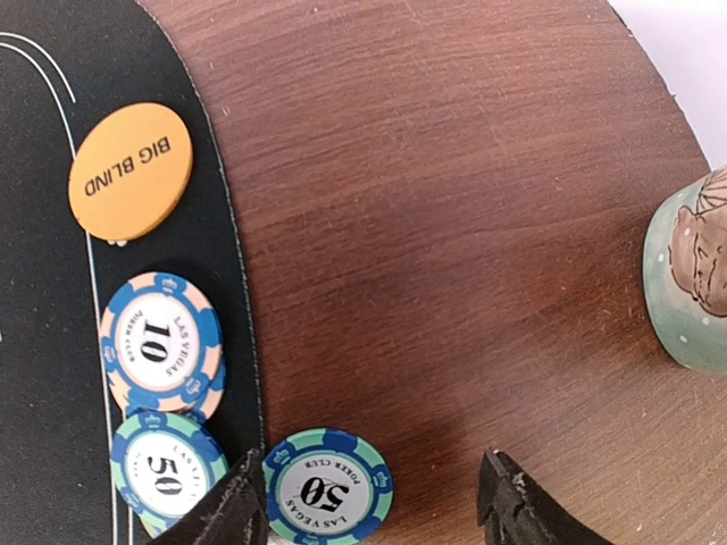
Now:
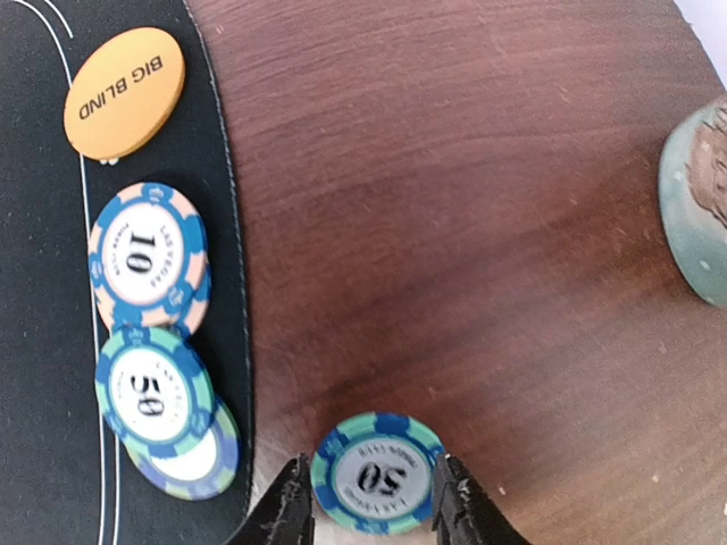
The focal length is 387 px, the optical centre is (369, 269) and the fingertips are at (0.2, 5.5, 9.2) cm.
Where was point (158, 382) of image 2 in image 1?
[176, 463]
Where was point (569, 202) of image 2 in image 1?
[559, 289]
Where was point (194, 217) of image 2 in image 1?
[209, 311]
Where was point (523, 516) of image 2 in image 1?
out of view
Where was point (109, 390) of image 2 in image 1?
[125, 468]
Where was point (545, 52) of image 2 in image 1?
[540, 140]
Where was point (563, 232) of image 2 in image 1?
[554, 317]
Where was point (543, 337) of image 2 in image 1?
[534, 414]
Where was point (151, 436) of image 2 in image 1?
[168, 512]
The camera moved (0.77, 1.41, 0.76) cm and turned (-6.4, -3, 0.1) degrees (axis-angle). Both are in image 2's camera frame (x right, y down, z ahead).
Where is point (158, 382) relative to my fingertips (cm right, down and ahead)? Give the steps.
In image 1: (176, 463)
Lens distortion: too large to triangulate
Depth ≈ 9.2 cm
Right of the camera ≈ -5.8 cm
Down from the camera ≈ 3.1 cm
From the fingertips = (right, down, depth) − fingertips = (-5.8, 3.1, 9.2) − (0.2, 5.5, 9.2) = (-6.0, -2.4, 0.0) cm
Would the fingertips close on that exact spot? no
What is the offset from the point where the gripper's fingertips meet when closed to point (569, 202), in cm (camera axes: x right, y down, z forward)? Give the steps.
In image 1: (559, 289)
Lens distortion: too large to triangulate
Depth ≈ 10.5 cm
Right of the camera ≈ 6.1 cm
Down from the camera ≈ -2.0 cm
From the fingertips = (right, down, depth) − fingertips = (6.1, -2.0, 10.5) − (0.2, 5.5, 9.2) = (5.9, -7.5, 1.3) cm
Would the fingertips close on that exact spot? no
